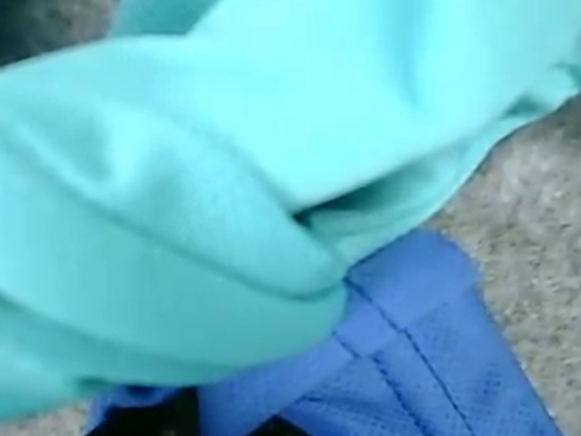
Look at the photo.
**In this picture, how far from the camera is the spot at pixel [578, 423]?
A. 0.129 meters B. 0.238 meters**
A

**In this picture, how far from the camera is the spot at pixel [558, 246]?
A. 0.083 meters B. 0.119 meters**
B

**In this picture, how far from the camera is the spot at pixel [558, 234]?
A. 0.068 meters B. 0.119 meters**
B

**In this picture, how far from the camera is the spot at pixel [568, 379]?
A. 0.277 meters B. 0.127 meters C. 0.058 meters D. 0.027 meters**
B

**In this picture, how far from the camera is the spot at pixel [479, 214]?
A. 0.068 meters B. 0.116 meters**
B

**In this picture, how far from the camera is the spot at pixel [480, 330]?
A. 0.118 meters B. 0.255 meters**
A

